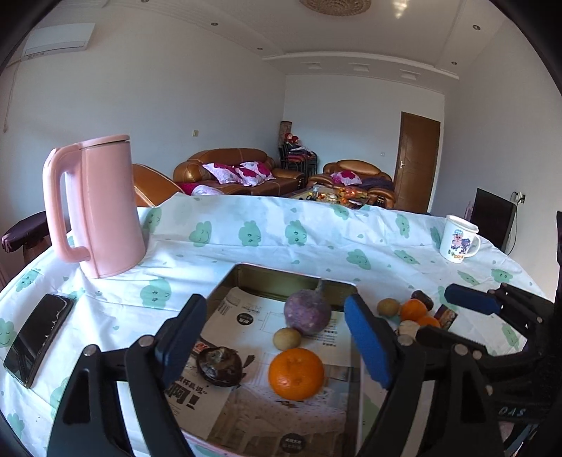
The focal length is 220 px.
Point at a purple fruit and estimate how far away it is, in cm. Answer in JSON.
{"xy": [307, 311], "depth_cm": 19.8}
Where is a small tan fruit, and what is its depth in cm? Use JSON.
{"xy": [285, 338], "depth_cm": 18.8}
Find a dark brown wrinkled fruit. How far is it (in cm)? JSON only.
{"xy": [219, 365], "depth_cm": 14.9}
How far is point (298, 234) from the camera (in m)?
0.43
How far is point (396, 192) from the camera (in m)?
3.82
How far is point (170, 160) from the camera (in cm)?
236.3
